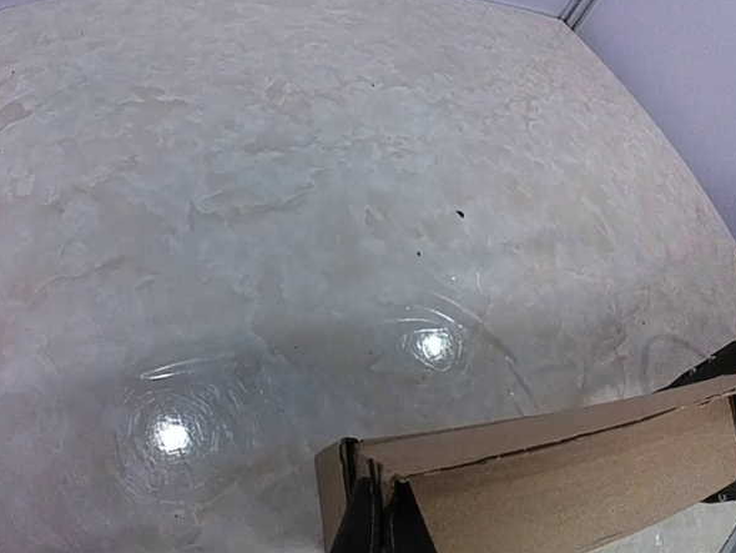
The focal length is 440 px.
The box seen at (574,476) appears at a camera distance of 12.4cm.
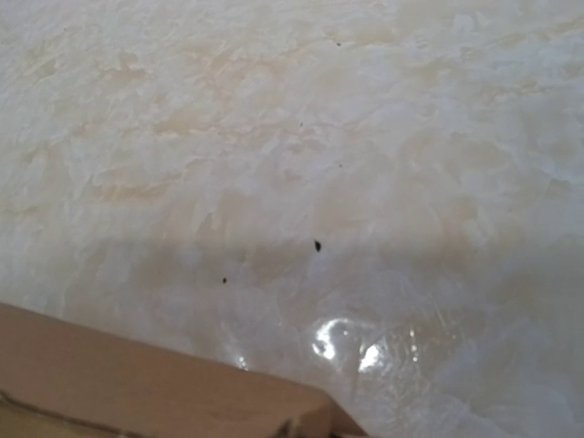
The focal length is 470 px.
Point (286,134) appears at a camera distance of 27.4cm.
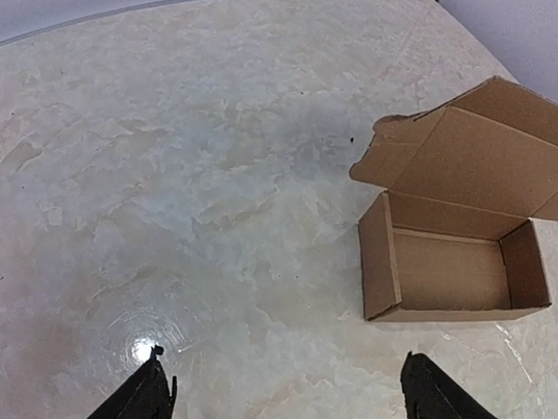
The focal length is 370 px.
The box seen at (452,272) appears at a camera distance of 32.2cm.
